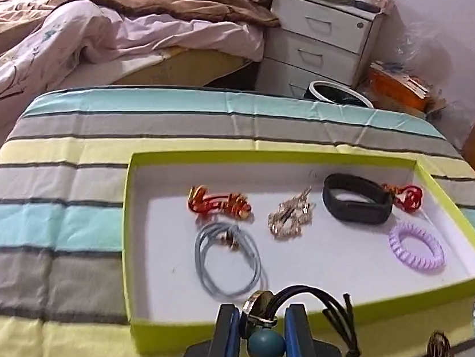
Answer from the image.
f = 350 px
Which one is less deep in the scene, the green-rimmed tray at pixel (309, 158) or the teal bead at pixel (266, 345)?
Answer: the teal bead
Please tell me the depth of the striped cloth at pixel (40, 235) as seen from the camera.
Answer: around 0.21 metres
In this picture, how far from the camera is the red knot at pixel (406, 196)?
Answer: around 0.33 metres
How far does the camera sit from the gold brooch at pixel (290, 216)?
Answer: around 0.28 metres
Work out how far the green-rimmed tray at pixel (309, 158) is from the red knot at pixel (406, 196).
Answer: around 0.11 metres
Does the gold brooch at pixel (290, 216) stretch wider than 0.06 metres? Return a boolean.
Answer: false
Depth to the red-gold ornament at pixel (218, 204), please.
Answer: around 0.27 metres
